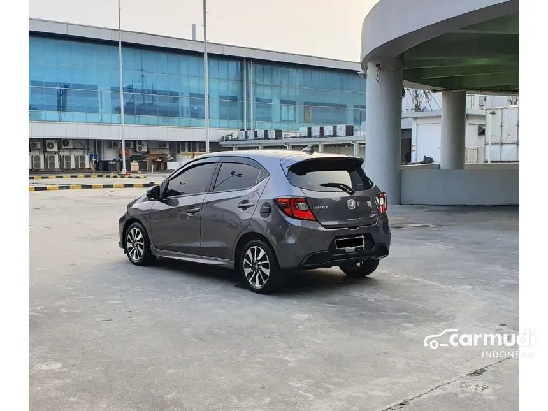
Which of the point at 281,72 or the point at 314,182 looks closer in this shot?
the point at 314,182

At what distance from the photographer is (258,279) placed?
7.11 metres

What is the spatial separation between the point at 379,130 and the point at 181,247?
11.4 meters

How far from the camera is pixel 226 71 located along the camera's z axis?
62.7 m

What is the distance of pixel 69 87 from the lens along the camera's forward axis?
2130 inches

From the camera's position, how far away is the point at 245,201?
24.1ft

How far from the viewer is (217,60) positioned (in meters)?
62.0

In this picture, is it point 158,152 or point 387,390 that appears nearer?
point 387,390

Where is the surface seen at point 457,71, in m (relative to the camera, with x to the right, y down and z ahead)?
(6.34, -4.65, 21.28)

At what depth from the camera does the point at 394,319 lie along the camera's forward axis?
599 cm

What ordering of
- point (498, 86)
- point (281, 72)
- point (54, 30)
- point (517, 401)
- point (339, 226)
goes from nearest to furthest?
point (517, 401) < point (339, 226) < point (498, 86) < point (54, 30) < point (281, 72)

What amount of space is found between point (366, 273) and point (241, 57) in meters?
57.4

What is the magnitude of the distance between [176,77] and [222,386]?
2280 inches

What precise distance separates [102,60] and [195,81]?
930 centimetres

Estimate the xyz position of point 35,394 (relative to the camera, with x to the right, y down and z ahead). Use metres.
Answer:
(-1.61, 1.28, 4.16)

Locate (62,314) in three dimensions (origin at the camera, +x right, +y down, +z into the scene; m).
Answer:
(-2.16, 1.11, 6.27)

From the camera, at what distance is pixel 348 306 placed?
21.4 ft

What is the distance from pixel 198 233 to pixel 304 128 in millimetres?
43004

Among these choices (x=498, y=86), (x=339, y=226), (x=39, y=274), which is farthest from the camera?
(x=498, y=86)

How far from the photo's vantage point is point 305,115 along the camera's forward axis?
68.4 meters

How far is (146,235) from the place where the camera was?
8.85m

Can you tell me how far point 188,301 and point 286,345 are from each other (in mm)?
1902
